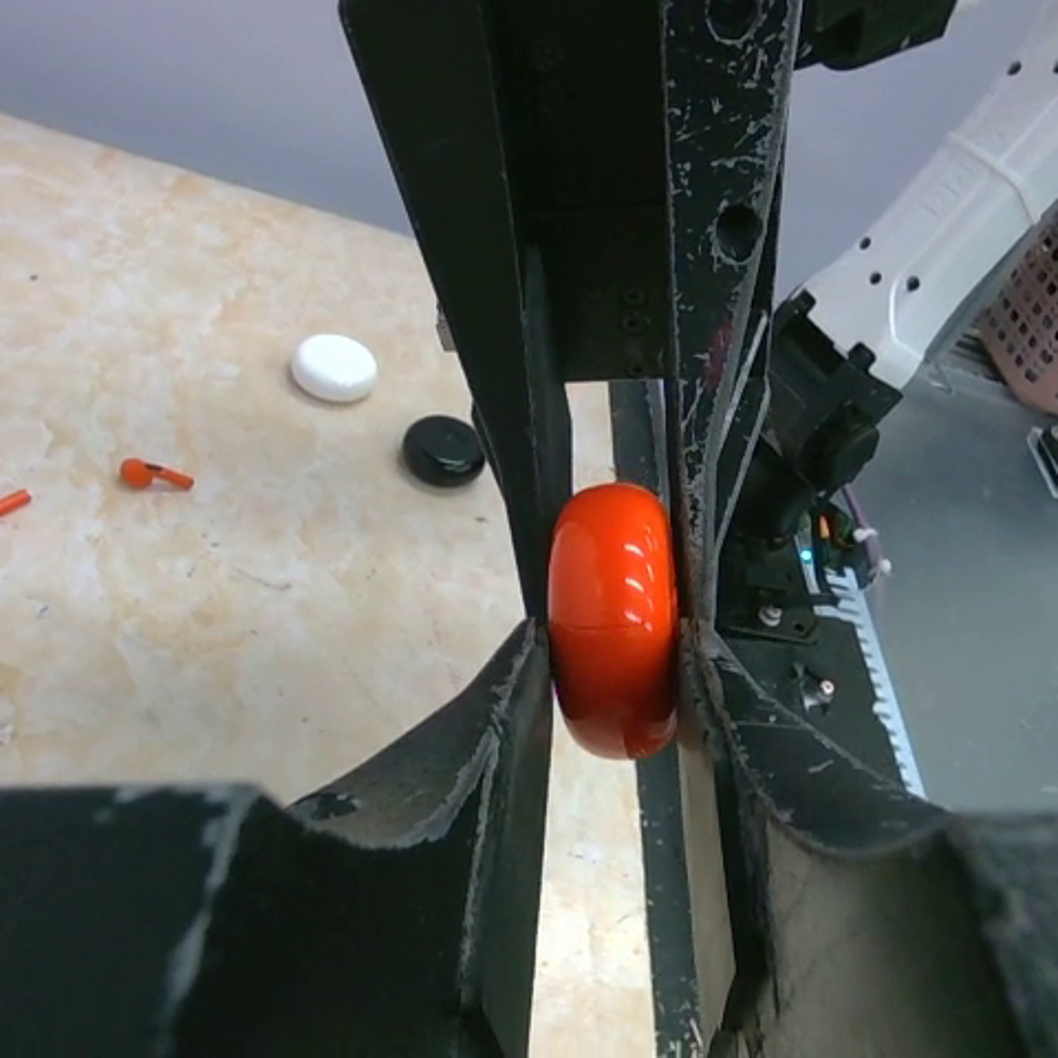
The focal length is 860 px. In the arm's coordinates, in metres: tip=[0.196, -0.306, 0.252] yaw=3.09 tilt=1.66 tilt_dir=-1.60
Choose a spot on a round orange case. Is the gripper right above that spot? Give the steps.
Round orange case: pixel (613, 596)
Going straight down, the gripper lands at: (616, 641)
Offset right in the image: about -0.006 m
Offset up in the image: about -0.004 m
Image right, in the arm's axes = (cos(yaw), sin(yaw)) = (cos(3.09), sin(3.09)) = (-0.999, 0.052)
Image up, in the arm's axes = (-sin(yaw), cos(yaw)) = (-0.052, -0.999)
Move = offset right * image right + offset up * image up = -0.006 * (-0.999, 0.052) + (-0.004) * (-0.052, -0.999) = (0.006, 0.004) m
Target = tip + move = (0.196, -0.306) + (0.006, 0.004) = (0.202, -0.302) m
Distance to move = sqrt(0.006^2 + 0.004^2) = 0.007 m
Lined up (within 0.02 m)? 0.007 < 0.02, so yes
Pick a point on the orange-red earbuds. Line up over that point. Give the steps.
Orange-red earbuds: pixel (155, 472)
Going straight down, the gripper lands at: (616, 641)
Offset right in the image: about -0.174 m
Offset up in the image: about 0.226 m
Image right, in the arm's axes = (cos(yaw), sin(yaw)) = (cos(3.09), sin(3.09)) = (-0.999, 0.052)
Image up, in the arm's axes = (-sin(yaw), cos(yaw)) = (-0.052, -0.999)
Move = offset right * image right + offset up * image up = -0.174 * (-0.999, 0.052) + 0.226 * (-0.052, -0.999) = (0.162, -0.235) m
Target = tip + move = (0.196, -0.306) + (0.162, -0.235) = (0.358, -0.541) m
Distance to move = sqrt(0.162^2 + (-0.235)^2) = 0.285 m
Already lined up (within 0.02 m)? 0.285 >= 0.02, so no
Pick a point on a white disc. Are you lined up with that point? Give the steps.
White disc: pixel (333, 366)
Going straight down, the gripper lands at: (616, 641)
Offset right in the image: about -0.113 m
Offset up in the image: about 0.334 m
Image right, in the arm's axes = (cos(yaw), sin(yaw)) = (cos(3.09), sin(3.09)) = (-0.999, 0.052)
Image up, in the arm's axes = (-sin(yaw), cos(yaw)) = (-0.052, -0.999)
Move = offset right * image right + offset up * image up = -0.113 * (-0.999, 0.052) + 0.334 * (-0.052, -0.999) = (0.096, -0.340) m
Target = tip + move = (0.196, -0.306) + (0.096, -0.340) = (0.292, -0.646) m
Distance to move = sqrt(0.096^2 + (-0.340)^2) = 0.353 m
Lined up (within 0.02 m)? 0.353 >= 0.02, so no
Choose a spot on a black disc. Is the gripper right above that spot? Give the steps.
Black disc: pixel (444, 450)
Going straight down, the gripper lands at: (616, 641)
Offset right in the image: about -0.040 m
Offset up in the image: about 0.289 m
Image right, in the arm's axes = (cos(yaw), sin(yaw)) = (cos(3.09), sin(3.09)) = (-0.999, 0.052)
Image up, in the arm's axes = (-sin(yaw), cos(yaw)) = (-0.052, -0.999)
Move = offset right * image right + offset up * image up = -0.040 * (-0.999, 0.052) + 0.289 * (-0.052, -0.999) = (0.025, -0.291) m
Target = tip + move = (0.196, -0.306) + (0.025, -0.291) = (0.221, -0.597) m
Distance to move = sqrt(0.025^2 + (-0.291)^2) = 0.292 m
Lined up (within 0.02 m)? 0.292 >= 0.02, so no
